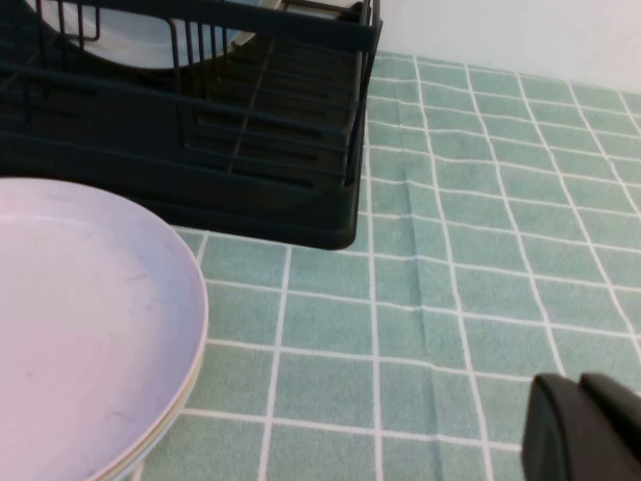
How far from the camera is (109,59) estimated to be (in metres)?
0.463

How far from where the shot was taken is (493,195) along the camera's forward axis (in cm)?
45.9

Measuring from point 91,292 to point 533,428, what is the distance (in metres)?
0.246

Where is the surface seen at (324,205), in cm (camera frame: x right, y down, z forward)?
(0.2, -2.1, 37.2)

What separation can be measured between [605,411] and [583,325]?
292mm

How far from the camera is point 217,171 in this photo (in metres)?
0.366

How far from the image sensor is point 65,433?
0.824 feet

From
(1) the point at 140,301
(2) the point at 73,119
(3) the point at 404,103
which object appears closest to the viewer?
(1) the point at 140,301

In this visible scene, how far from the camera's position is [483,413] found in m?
0.307

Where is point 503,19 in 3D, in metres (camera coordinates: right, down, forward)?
(0.168, -0.203, 0.585)

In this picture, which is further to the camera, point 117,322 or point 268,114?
point 268,114

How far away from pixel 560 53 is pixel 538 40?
0.026 metres

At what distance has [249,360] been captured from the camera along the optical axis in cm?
31.0

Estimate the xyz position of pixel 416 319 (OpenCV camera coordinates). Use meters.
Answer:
(0.053, 0.044, 0.350)

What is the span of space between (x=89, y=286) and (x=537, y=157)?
0.358 m

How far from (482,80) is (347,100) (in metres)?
0.168

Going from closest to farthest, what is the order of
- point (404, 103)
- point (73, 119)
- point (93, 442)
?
point (93, 442) → point (73, 119) → point (404, 103)

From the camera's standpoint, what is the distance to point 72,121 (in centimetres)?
41.4

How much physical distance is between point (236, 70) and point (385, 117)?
5.00 inches

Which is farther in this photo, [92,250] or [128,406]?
[92,250]

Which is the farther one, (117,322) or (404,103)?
(404,103)

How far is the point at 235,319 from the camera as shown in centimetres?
32.9

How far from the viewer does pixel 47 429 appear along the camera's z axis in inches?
9.91
